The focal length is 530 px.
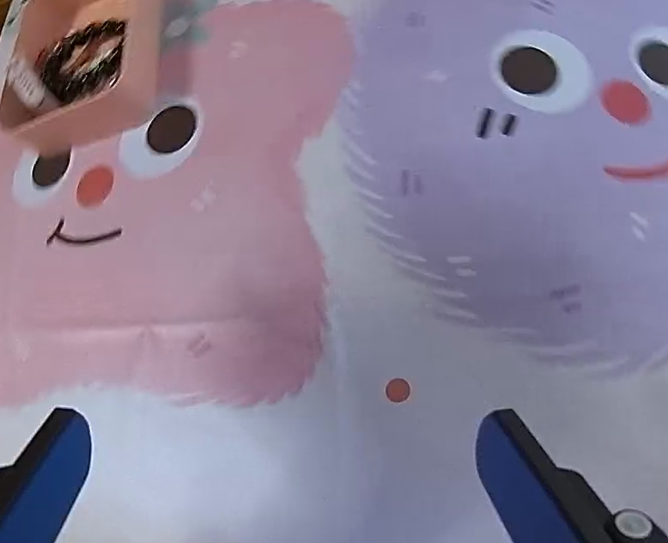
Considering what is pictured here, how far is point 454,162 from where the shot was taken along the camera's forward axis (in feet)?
0.979

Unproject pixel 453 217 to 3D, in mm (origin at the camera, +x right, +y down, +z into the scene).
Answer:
(67, -30, 289)

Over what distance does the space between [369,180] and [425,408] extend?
0.438 feet

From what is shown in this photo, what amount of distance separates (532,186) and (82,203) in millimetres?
304

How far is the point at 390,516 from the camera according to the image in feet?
0.820

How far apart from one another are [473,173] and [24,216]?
0.331 meters

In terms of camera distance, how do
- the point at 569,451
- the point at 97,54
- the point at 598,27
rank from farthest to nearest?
the point at 97,54, the point at 598,27, the point at 569,451

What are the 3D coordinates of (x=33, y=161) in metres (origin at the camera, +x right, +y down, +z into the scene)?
(-0.247, -0.092, 0.377)

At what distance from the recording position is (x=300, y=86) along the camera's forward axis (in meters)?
0.337

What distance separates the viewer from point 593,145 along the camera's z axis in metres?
0.282

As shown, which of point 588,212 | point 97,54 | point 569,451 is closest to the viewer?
point 569,451

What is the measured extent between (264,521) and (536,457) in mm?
211

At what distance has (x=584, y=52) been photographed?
0.988 feet

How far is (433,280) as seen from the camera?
281 millimetres

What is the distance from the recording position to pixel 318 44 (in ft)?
1.131

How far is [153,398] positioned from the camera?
295 millimetres

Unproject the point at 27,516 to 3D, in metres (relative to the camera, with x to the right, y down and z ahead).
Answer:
(-0.054, 0.045, 0.075)

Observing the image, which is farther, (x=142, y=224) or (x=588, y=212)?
(x=142, y=224)

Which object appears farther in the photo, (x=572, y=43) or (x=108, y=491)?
(x=572, y=43)

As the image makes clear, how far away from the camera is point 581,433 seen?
0.241 m

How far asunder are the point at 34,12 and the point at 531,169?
0.441m

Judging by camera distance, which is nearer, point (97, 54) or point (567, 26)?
point (567, 26)

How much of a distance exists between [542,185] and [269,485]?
0.226 metres
